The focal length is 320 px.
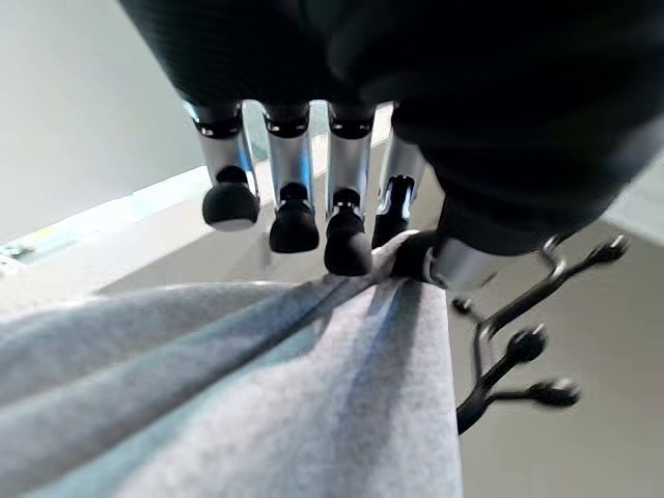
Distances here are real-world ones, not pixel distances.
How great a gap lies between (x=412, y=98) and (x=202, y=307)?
0.09m

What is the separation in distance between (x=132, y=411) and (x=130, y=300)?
38mm

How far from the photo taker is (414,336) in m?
0.10

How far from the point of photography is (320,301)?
4.17 inches

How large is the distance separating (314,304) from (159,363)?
0.05m

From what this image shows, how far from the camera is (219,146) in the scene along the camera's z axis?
0.11m

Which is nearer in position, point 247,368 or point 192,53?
point 192,53

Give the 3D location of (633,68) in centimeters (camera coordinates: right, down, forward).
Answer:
(3.7, -2.5, 4.1)

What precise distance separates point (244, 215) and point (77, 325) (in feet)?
0.20

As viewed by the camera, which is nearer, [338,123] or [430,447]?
[430,447]

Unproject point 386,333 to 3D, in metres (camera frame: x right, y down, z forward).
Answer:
(0.014, 0.020, 0.098)

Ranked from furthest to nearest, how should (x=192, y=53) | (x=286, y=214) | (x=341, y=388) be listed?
(x=286, y=214)
(x=341, y=388)
(x=192, y=53)

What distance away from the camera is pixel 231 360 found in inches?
3.69

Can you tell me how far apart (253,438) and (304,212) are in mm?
82

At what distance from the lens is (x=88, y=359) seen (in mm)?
94

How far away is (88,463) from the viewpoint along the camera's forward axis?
7.3 cm

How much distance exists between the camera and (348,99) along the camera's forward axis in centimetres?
7.3

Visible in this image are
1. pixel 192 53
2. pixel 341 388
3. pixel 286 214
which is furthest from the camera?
pixel 286 214

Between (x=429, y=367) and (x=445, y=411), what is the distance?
0.01 metres

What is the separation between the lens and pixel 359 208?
0.439 feet

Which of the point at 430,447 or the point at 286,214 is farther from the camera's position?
the point at 286,214

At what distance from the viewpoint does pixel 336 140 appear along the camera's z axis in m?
0.12

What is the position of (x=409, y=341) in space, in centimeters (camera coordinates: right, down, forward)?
(2.1, 2.2, 9.7)
